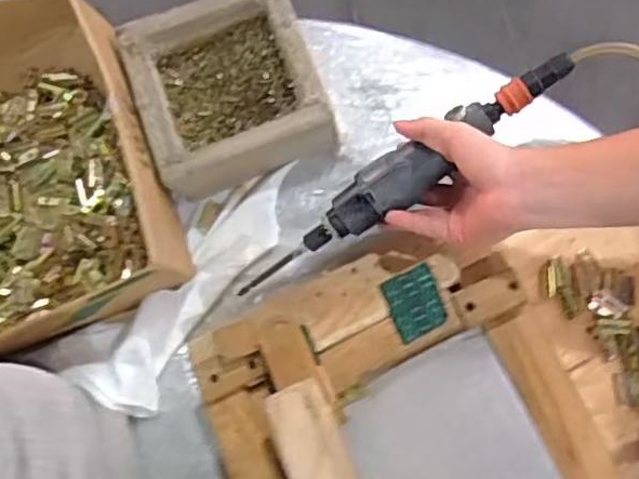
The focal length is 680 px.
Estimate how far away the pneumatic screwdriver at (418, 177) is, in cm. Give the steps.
Edges: (239, 289), (570, 71)
Physical size across the line of sight ≈ 36.0 cm
Apparent size = √((570 - 239)² + (289 - 71)²) = 396 px
Distance = focal length × physical size / apparent size = 680 × 36.0 / 396 = 61.8 cm
